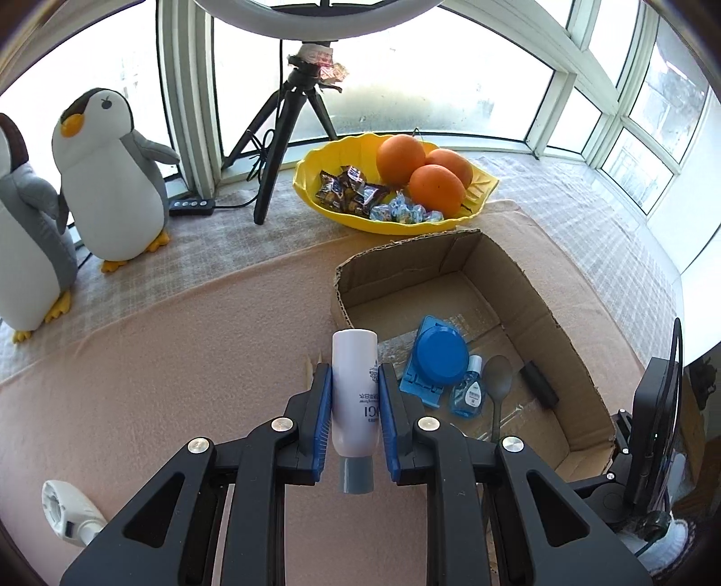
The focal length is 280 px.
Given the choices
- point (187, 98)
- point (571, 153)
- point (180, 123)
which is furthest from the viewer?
point (571, 153)

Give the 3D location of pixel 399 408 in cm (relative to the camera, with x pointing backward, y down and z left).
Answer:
(-8.8, 3.7, -1.5)

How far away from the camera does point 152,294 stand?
23.6 centimetres

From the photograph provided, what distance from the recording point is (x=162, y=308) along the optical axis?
227 mm

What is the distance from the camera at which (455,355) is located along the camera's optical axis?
0.210 meters

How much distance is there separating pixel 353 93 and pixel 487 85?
13.59 inches

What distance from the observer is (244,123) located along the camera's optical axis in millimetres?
315

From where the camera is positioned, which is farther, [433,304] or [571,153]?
[571,153]

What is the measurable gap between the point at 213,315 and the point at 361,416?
18.9cm

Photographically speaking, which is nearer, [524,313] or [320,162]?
[524,313]

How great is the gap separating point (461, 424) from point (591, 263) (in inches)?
17.15

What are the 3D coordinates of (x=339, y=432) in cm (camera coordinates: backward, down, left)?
(-10.3, 5.4, 0.6)

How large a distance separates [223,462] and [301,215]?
30.1cm

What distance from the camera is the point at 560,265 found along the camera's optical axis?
345 mm

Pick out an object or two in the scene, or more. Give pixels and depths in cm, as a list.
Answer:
- black tripod [275,153]: 26.4 cm
- cardboard box [532,293]: 21.7 cm
- white bottle [354,388]: 10.7 cm
- yellow bowl [311,180]: 31.4 cm

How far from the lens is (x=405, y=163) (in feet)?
1.094

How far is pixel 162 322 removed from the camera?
21.9 cm

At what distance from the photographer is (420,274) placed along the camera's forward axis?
0.875ft
